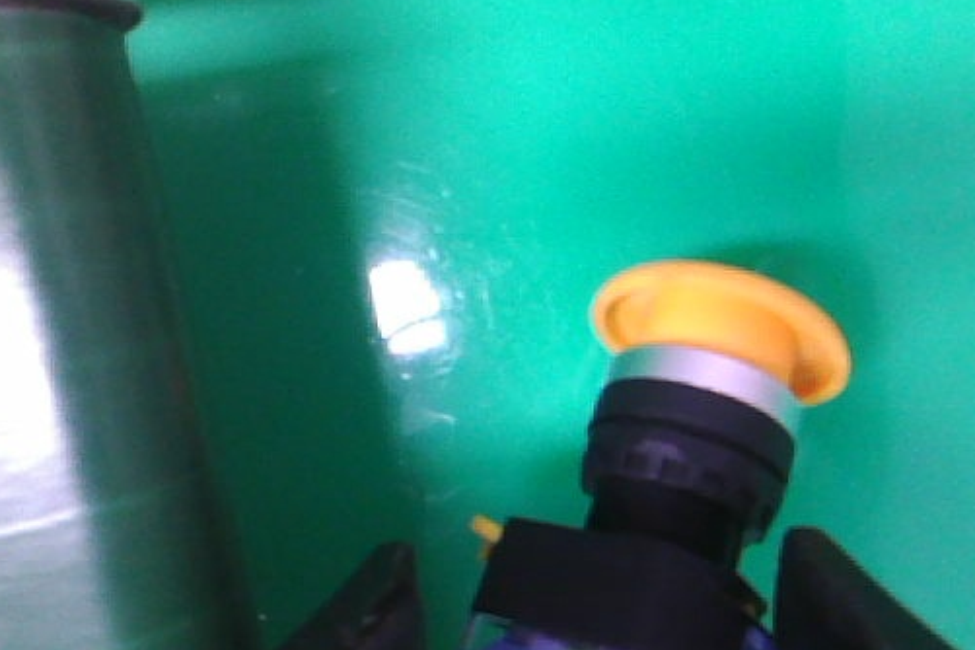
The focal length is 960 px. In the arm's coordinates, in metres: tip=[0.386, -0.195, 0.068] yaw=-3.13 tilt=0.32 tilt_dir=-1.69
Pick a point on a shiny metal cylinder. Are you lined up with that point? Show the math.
Shiny metal cylinder: at (74, 396)
Going straight down, the gripper lands at: (617, 614)
Error right in the picture ≈ -0.056 m
Error up in the picture ≈ 0.030 m
Picture right, in the arm's axes = (cos(yaw), sin(yaw)) = (cos(-3.13), sin(-3.13)) = (-1.000, -0.012)
Picture up, in the arm's axes = (-sin(yaw), cos(yaw)) = (0.012, -1.000)
Move = error right * picture right + error up * picture up = -0.056 * (-1.000, -0.012) + 0.030 * (0.012, -1.000) = (0.056, -0.029) m
New position = tip + move = (0.386, -0.195) + (0.056, -0.029) = (0.442, -0.224) m
Length of the move = sqrt(0.056^2 + (-0.029)^2) = 0.063 m
Lined up (within 0.02 m)? 0.063 >= 0.02, so no
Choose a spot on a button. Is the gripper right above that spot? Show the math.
Button: at (687, 471)
Going straight down, the gripper lands at: (617, 614)
Error right in the picture ≈ 0.009 m
Error up in the picture ≈ 0.017 m
Picture right, in the arm's axes = (cos(yaw), sin(yaw)) = (cos(-3.13), sin(-3.13)) = (-1.000, -0.012)
Picture up, in the arm's axes = (-sin(yaw), cos(yaw)) = (0.012, -1.000)
Move = error right * picture right + error up * picture up = 0.009 * (-1.000, -0.012) + 0.017 * (0.012, -1.000) = (-0.009, -0.017) m
New position = tip + move = (0.386, -0.195) + (-0.009, -0.017) = (0.377, -0.212) m
Length of the move = sqrt((-0.009)^2 + (-0.017)^2) = 0.019 m
Lined up (within 0.02 m)? 0.019 < 0.02, so yes
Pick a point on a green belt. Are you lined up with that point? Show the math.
Green belt: at (950, 141)
Going straight down, the gripper lands at: (617, 614)
Error right in the picture ≈ 0.065 m
Error up in the picture ≈ 0.066 m
Picture right, in the arm's axes = (cos(yaw), sin(yaw)) = (cos(-3.13), sin(-3.13)) = (-1.000, -0.012)
Picture up, in the arm's axes = (-sin(yaw), cos(yaw)) = (0.012, -1.000)
Move = error right * picture right + error up * picture up = 0.065 * (-1.000, -0.012) + 0.066 * (0.012, -1.000) = (-0.064, -0.067) m
New position = tip + move = (0.386, -0.195) + (-0.064, -0.067) = (0.322, -0.262) m
Length of the move = sqrt((-0.064)^2 + (-0.067)^2) = 0.093 m
Lined up (within 0.02 m)? 0.093 >= 0.02, so no
